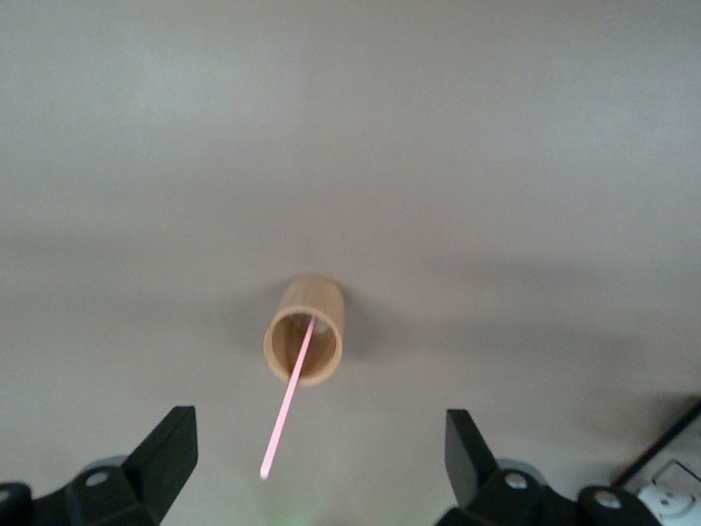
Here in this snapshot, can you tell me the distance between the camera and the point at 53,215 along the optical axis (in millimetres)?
522

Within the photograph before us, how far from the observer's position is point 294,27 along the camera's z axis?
46.5 centimetres

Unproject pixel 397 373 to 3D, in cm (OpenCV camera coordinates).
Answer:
(5.9, 14.5, 56.7)

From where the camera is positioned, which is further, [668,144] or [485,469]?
[668,144]

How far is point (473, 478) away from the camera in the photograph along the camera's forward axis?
4.52 inches

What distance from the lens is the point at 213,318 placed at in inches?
21.77

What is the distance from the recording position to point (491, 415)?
58.1 centimetres

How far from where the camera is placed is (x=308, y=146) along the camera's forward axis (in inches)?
19.52

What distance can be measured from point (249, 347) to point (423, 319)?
23.2 centimetres

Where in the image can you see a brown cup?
(303, 328)

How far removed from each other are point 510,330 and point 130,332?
1.642 ft

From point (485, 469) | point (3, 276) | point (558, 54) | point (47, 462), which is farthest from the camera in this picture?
point (47, 462)

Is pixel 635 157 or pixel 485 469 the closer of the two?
pixel 485 469

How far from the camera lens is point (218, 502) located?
0.626 metres

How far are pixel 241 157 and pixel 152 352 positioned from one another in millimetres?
289

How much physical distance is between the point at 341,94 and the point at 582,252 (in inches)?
13.72

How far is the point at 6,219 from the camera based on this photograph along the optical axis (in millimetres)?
525

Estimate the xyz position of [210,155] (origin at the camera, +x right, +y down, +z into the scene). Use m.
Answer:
(-0.168, -0.130, 0.500)

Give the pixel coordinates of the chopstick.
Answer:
(285, 412)
